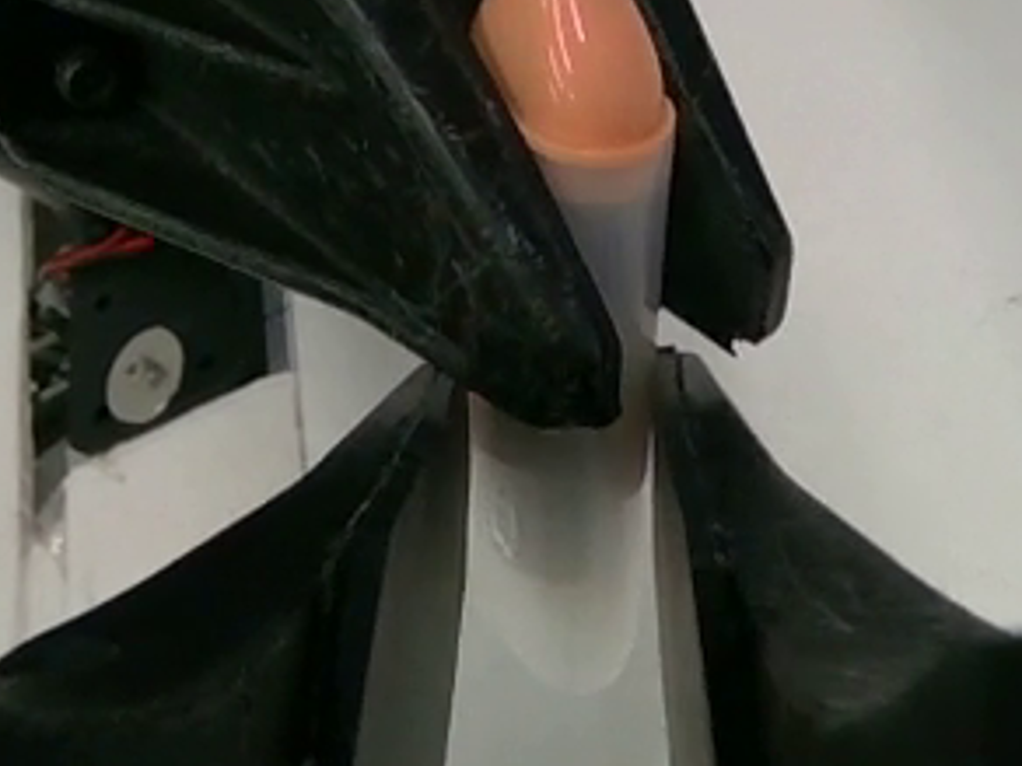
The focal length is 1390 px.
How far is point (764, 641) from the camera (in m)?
0.074
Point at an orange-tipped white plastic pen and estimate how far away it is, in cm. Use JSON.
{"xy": [558, 494], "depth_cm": 13.8}
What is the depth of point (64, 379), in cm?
43.9
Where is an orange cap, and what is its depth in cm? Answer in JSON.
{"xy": [568, 47], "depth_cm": 11.9}
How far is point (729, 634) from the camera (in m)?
0.078
